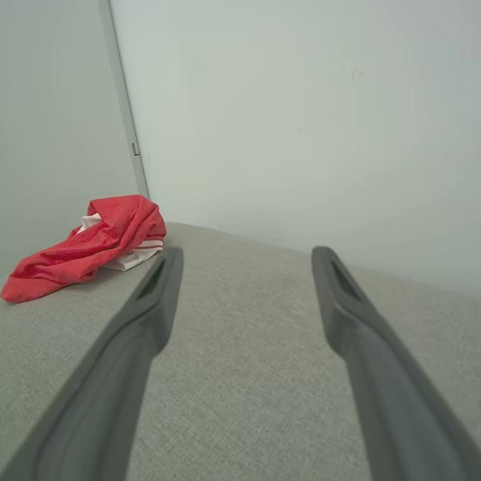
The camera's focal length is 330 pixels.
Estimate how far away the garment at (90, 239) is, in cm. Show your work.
Physical size ~ 22.5 cm
Edges: (8, 278), (158, 208)
Size in pixels = sqrt((158 - 8)**2 + (278 - 208)**2) = 166 px
Depth = focal length * physical size / size in pixels = 330 * 22.5 / 166 = 44.7 cm
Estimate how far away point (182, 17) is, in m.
0.72
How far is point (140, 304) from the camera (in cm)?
8.3
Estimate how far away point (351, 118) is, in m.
0.57
